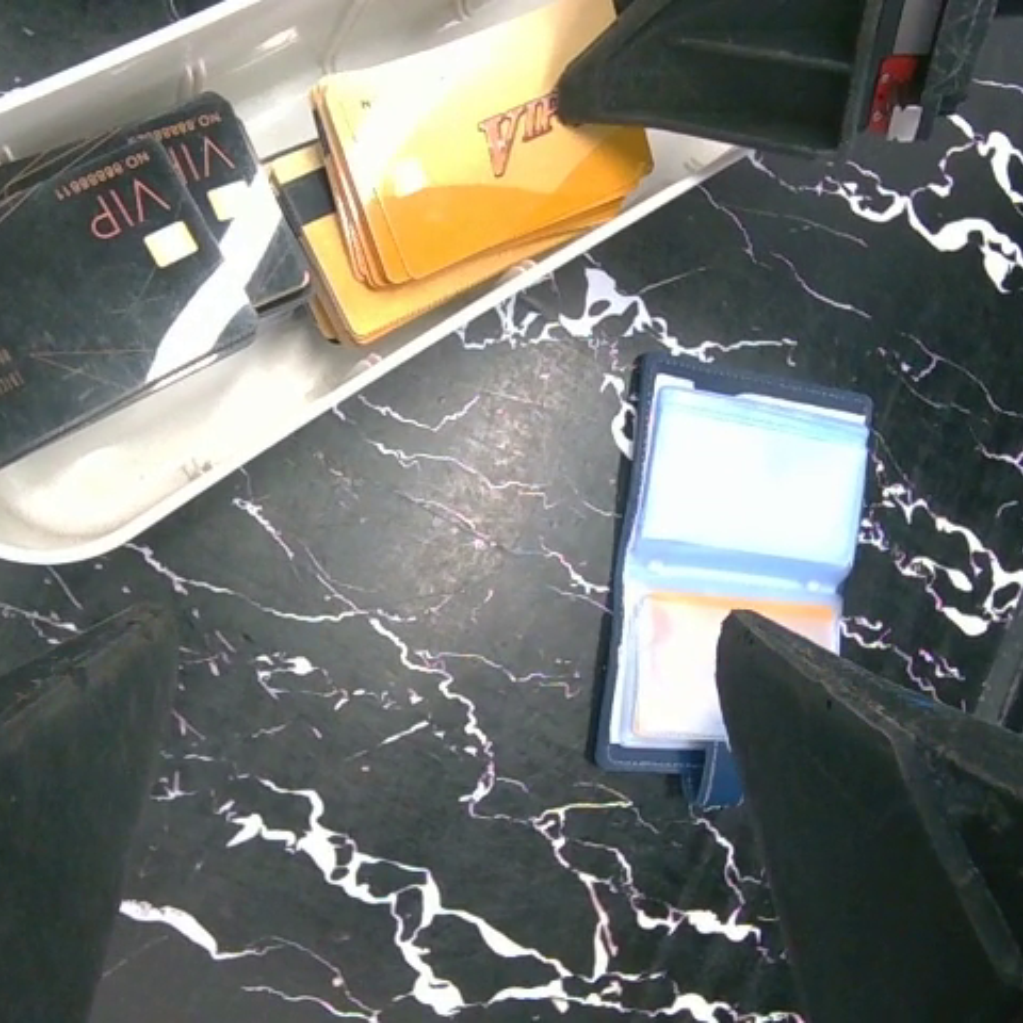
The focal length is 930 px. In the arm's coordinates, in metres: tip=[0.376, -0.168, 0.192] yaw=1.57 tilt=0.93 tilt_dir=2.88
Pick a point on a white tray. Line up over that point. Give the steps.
White tray: at (50, 512)
Spot straight below the gripper: (287, 576)
Offset right in the picture ~ -0.074 m
Offset up in the picture ~ 0.022 m
Picture right, in the arm's axes = (cos(yaw), sin(yaw)) = (cos(1.57), sin(1.57)) = (0.001, 1.000)
Picture up, in the arm's axes = (-sin(yaw), cos(yaw)) = (-1.000, 0.001)
Move = offset right * picture right + offset up * picture up = -0.074 * (0.001, 1.000) + 0.022 * (-1.000, 0.001) = (-0.022, -0.074) m
New position = tip + move = (0.376, -0.168) + (-0.022, -0.074) = (0.354, -0.242) m
Distance to move = sqrt((-0.022)**2 + (-0.074)**2) = 0.077 m
Lined up before moving (within 0.02 m)? 0.077 >= 0.02, so no
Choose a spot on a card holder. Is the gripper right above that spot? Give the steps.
Card holder: at (753, 442)
Spot straight below the gripper: (287, 576)
Offset right in the picture ~ 0.175 m
Offset up in the picture ~ 0.049 m
Picture right, in the arm's axes = (cos(yaw), sin(yaw)) = (cos(1.57), sin(1.57)) = (0.001, 1.000)
Picture up, in the arm's axes = (-sin(yaw), cos(yaw)) = (-1.000, 0.001)
Move = offset right * picture right + offset up * picture up = 0.175 * (0.001, 1.000) + 0.049 * (-1.000, 0.001) = (-0.049, 0.175) m
New position = tip + move = (0.376, -0.168) + (-0.049, 0.175) = (0.327, 0.007) m
Distance to move = sqrt((-0.049)**2 + 0.175**2) = 0.182 m
Lined up (within 0.02 m)? 0.182 >= 0.02, so no
